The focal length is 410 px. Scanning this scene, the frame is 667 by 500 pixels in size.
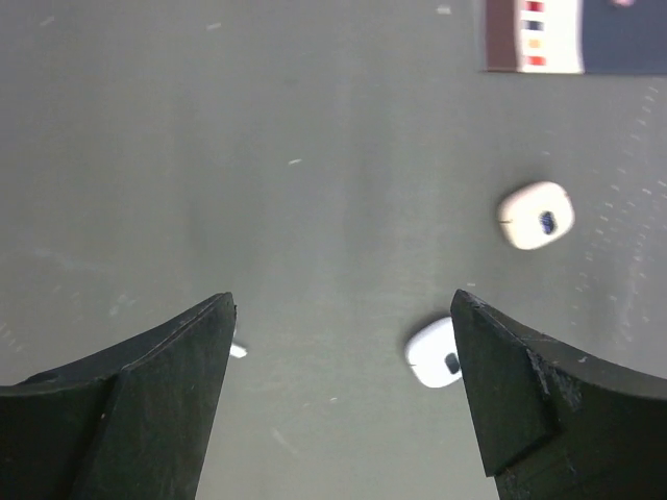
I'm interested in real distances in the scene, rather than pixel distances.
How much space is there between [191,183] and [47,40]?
128mm

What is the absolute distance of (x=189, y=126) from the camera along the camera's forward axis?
0.929 ft

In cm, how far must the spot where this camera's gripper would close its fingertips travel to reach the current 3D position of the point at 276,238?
16.0

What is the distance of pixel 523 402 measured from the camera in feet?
0.294

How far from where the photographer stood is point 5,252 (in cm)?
27.3

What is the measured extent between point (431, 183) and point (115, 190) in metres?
0.229

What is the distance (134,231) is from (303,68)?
16.7 centimetres

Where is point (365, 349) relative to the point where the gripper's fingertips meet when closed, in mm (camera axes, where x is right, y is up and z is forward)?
(20, -58, 170)

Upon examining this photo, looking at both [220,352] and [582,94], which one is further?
[582,94]

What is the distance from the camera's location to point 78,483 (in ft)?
0.226

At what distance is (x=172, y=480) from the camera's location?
0.099 m

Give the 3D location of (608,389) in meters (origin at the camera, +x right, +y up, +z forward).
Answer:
(0.045, -0.023, 0.068)

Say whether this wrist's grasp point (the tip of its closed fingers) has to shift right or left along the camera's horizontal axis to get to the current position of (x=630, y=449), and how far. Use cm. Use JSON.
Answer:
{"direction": "right", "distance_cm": 4.0}

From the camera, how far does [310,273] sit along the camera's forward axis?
0.306 meters

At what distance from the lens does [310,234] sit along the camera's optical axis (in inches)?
11.95

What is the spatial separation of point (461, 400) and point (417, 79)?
25.8 cm

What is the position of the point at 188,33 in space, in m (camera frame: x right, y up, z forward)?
(-0.104, 0.149, 0.277)

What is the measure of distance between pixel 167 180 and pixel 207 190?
0.093ft

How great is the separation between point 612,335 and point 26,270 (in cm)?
46.4

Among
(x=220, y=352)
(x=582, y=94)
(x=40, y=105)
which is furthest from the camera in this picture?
(x=582, y=94)

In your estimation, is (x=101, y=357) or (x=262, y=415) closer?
(x=101, y=357)

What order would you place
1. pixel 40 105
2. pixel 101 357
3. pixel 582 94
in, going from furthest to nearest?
pixel 582 94 > pixel 40 105 > pixel 101 357

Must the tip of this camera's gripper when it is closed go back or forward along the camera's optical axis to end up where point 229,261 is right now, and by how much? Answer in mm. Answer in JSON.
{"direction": "forward", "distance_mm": 147}

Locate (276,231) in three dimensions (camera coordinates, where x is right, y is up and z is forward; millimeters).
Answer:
(-46, 14, 300)

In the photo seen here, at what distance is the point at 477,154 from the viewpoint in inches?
12.49

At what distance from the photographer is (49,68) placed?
0.874 ft

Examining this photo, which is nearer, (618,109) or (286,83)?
(286,83)
